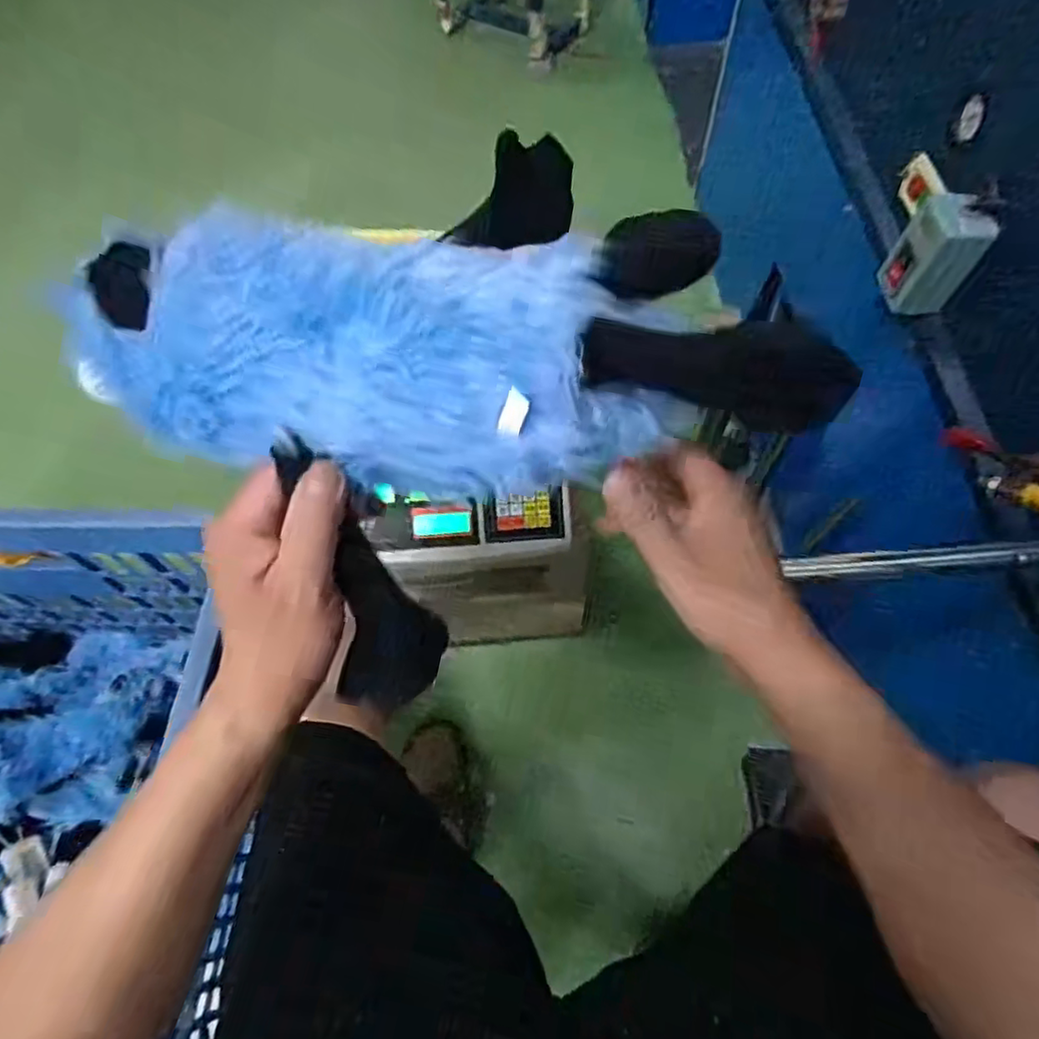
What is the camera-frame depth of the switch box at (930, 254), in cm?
61.4
